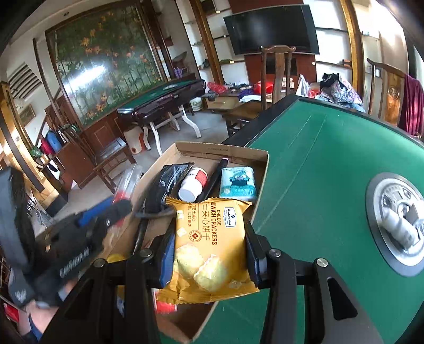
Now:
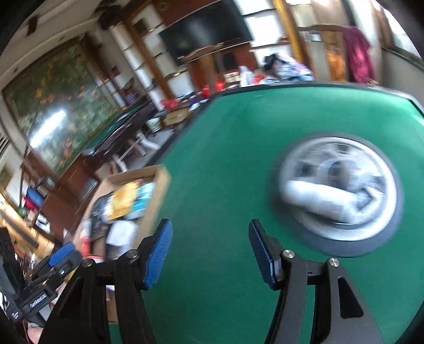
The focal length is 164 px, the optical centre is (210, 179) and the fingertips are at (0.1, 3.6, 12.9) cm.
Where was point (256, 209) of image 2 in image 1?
[355, 222]
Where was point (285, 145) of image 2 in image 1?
[368, 172]
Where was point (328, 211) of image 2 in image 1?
[407, 242]
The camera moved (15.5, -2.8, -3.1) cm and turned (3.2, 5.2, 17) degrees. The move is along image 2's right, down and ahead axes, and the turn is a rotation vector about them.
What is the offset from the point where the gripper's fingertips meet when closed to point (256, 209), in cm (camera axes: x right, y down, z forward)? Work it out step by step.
Same point in image 1: (355, 222)
Lens distortion: too large to triangulate
Depth by eye ≈ 21.7 cm
Right of the camera ≈ 6.3 cm
Down from the camera ≈ 4.2 cm
From the fingertips = (right, down, depth) − fingertips = (6.3, 4.2, 21.7) − (0.1, 3.6, 12.9) = (6.2, 0.6, 8.8) cm
If I closed now, would that point be between the fingertips? no
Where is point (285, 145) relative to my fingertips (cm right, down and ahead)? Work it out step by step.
Same point in image 1: (368, 172)
Lens distortion: too large to triangulate
Depth by eye ≈ 27.7 cm
Right of the camera ≈ 13.9 cm
Down from the camera ≈ -6.4 cm
From the fingertips = (right, down, depth) − fingertips = (13.9, -6.4, 27.7) − (0.1, 3.6, 12.9) = (13.8, -10.0, 14.8) cm
If I closed now, would that point be between the fingertips? no
